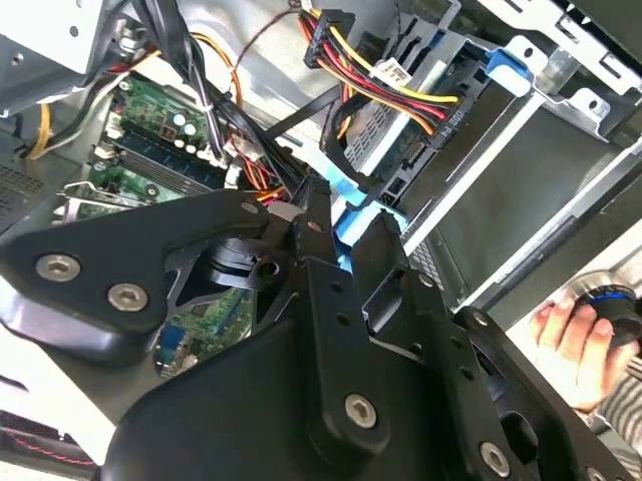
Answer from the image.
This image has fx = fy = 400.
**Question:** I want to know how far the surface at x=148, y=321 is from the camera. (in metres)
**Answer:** 0.065 metres.

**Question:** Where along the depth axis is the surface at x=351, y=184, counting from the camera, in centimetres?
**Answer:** 15.3 centimetres.

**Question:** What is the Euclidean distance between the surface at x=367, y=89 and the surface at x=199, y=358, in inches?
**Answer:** 13.6 inches.

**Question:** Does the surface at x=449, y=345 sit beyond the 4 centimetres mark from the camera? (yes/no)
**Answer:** Yes.

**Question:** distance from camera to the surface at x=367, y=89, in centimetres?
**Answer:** 16.3 centimetres.

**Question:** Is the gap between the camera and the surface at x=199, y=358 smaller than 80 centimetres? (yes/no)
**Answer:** Yes.

